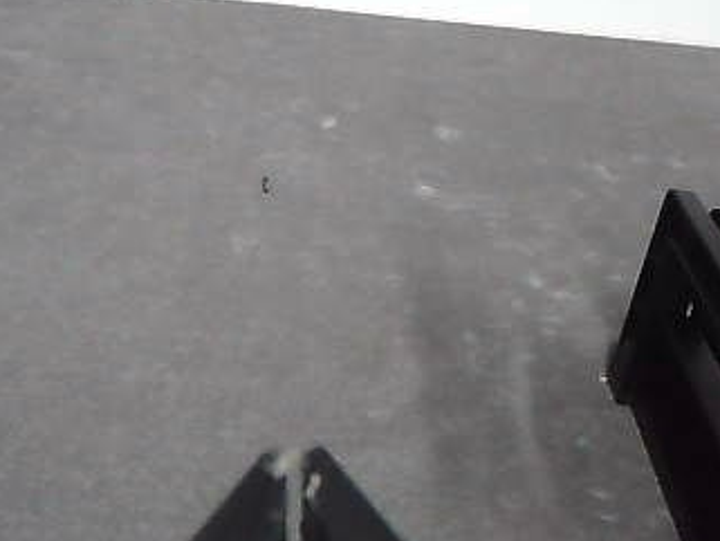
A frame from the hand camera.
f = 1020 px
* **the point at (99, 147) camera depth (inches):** 19.2
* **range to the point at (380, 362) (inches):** 14.4
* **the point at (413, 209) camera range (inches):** 18.6
